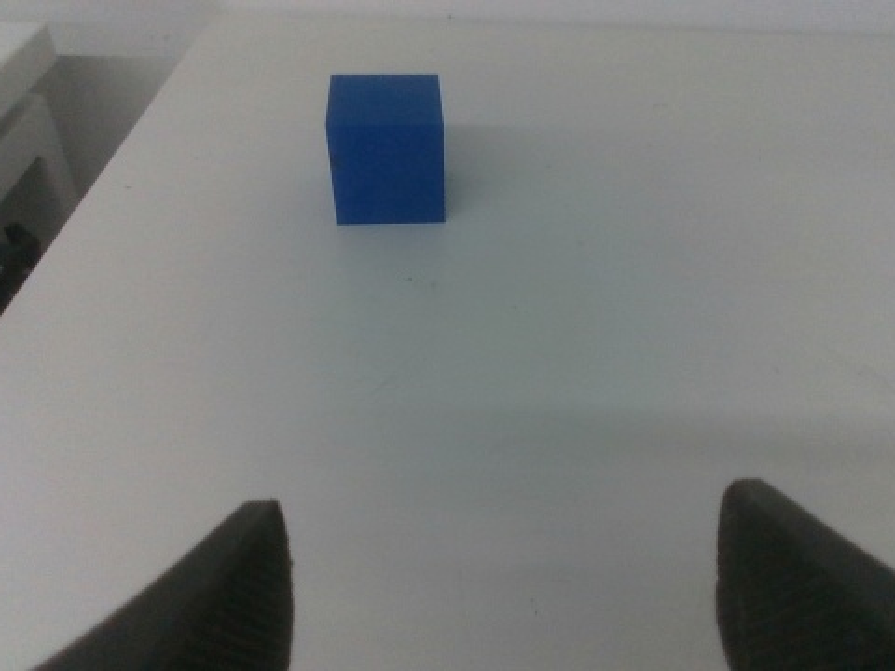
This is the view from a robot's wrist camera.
Query: Is the tool center point of the end effector to the right of the blue cube near (383, 105)? Format: JSON
Result: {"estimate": true}
Query: Would the gripper's fingertips be past the blue cube near (383, 105) after a 27 in push forward? Format: JSON
Result: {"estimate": true}
